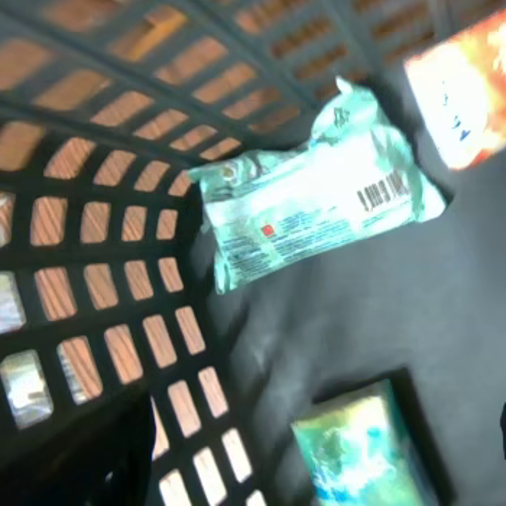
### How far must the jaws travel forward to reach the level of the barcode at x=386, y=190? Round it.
14 centimeters

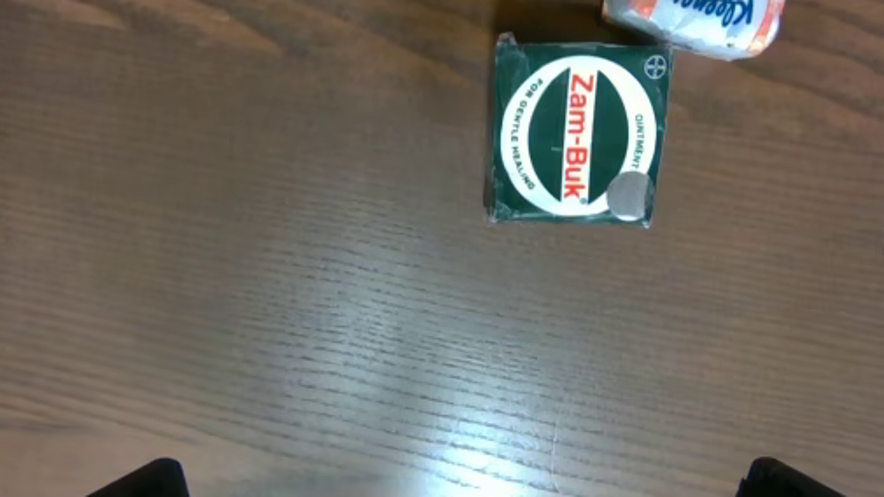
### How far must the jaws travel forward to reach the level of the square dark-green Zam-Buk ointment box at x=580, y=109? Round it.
14 centimeters

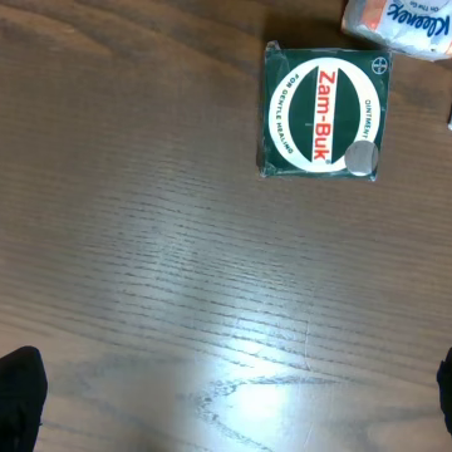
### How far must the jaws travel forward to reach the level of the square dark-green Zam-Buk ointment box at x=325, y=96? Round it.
14 centimeters

